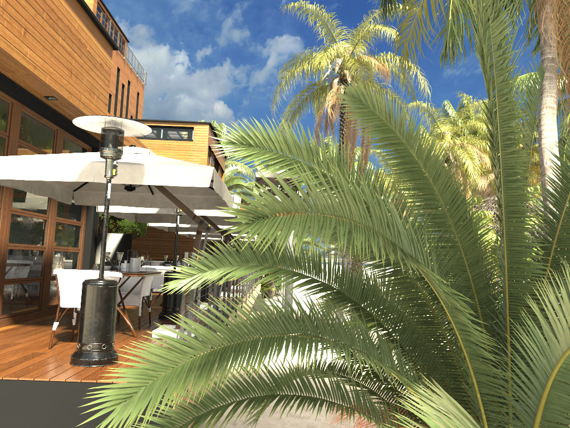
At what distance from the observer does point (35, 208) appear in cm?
693

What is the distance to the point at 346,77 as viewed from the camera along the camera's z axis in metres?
19.9

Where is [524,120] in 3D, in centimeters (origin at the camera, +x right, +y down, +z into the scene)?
(195, -68, 401)

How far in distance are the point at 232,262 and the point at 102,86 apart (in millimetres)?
6266

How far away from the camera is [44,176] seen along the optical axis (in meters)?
4.98

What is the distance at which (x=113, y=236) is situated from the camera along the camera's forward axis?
10.3m

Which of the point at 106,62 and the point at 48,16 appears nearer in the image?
the point at 48,16

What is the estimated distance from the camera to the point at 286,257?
3908mm

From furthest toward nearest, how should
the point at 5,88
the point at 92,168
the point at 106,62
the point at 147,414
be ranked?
the point at 106,62 → the point at 5,88 → the point at 92,168 → the point at 147,414

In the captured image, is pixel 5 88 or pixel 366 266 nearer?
pixel 366 266

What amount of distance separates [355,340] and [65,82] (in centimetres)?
545

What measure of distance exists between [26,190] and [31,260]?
1.35 m

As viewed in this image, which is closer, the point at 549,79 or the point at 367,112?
the point at 367,112

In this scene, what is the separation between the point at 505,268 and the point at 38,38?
629 cm

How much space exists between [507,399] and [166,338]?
2.07 meters

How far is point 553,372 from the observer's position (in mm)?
2481

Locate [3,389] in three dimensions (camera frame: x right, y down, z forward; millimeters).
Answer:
(-2114, 1390, 3707)

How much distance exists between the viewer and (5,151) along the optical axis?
609 cm

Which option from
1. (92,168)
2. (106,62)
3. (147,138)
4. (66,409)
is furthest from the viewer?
(147,138)

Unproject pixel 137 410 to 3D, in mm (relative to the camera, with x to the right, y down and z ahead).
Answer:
(-687, 956, 2294)

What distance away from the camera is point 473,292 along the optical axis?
3.64m

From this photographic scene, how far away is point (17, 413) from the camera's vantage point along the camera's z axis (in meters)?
3.69

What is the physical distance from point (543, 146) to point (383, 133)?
23.5 ft
